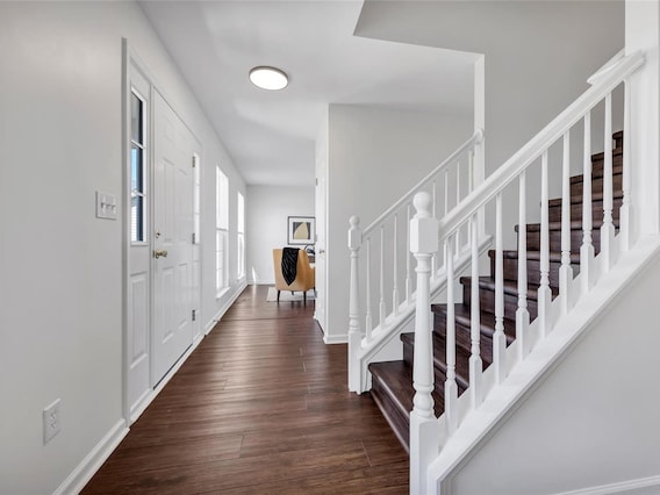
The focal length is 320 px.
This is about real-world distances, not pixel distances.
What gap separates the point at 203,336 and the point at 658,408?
3.26 meters

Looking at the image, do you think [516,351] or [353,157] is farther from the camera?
[353,157]

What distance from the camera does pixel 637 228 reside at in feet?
3.82

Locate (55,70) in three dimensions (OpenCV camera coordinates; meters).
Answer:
(-0.97, -0.63, 1.17)

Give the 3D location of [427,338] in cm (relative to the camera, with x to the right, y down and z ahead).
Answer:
(35, 32, 110)

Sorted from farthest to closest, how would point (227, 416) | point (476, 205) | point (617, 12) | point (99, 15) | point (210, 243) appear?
point (210, 243), point (617, 12), point (227, 416), point (99, 15), point (476, 205)

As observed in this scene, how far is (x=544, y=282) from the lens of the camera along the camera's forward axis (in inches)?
44.8

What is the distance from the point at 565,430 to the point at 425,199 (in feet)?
3.26

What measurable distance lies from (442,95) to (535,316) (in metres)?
2.20

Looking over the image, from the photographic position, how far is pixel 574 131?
2.25m

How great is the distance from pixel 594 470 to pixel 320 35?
2617 mm

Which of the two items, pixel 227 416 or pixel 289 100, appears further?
pixel 289 100

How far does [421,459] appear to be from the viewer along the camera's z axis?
108 cm

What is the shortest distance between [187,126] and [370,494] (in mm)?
2818

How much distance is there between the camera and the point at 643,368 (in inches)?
44.9

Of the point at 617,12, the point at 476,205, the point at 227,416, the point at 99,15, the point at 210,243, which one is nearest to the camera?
the point at 476,205

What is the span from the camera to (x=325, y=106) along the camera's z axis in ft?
10.1

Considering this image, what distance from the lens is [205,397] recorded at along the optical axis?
199 centimetres

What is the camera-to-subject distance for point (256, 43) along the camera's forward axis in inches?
85.3

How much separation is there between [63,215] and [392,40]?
2.11 metres

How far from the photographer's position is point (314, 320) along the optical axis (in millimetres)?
3931

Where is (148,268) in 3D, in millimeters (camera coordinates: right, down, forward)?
(-1094, 130, 1967)

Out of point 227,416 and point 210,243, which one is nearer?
point 227,416
